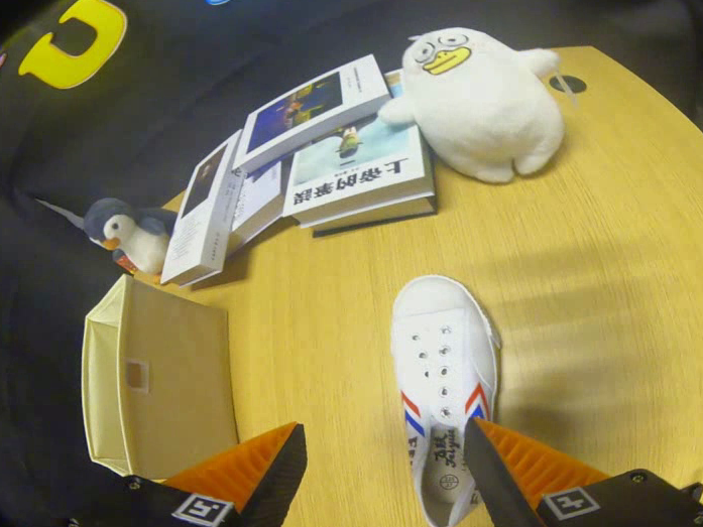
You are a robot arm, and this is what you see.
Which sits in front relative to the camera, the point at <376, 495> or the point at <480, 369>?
the point at <480, 369>
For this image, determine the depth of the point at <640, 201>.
0.23 metres
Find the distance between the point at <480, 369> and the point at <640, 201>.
0.26 metres
